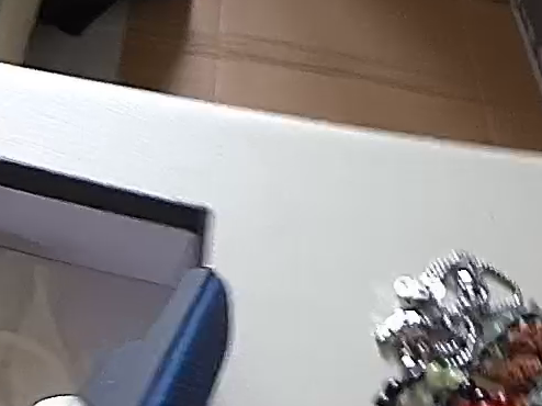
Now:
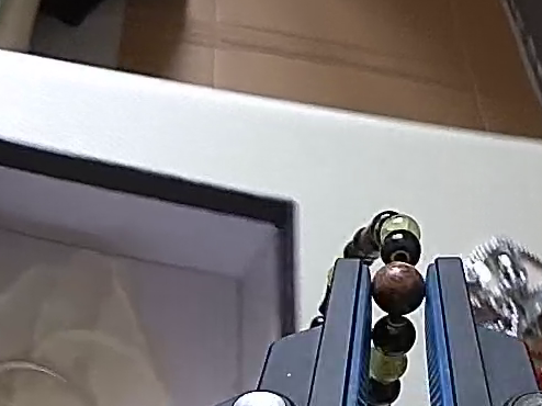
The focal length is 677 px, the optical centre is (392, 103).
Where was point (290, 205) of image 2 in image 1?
[205, 212]
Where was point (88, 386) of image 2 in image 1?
[9, 388]
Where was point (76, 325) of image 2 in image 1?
[2, 328]
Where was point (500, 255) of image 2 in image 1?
[460, 270]
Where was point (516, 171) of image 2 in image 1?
[485, 183]
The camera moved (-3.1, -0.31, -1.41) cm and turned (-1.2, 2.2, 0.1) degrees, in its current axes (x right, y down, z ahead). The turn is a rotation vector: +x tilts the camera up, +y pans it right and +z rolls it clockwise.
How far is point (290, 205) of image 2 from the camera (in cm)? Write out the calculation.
Same point in image 1: (205, 212)
Lens distortion: too large to triangulate
Depth ≈ 20.6 cm
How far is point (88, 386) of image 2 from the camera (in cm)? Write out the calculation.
Same point in image 1: (9, 388)
Lens distortion: too large to triangulate
Depth ≈ 18.8 cm
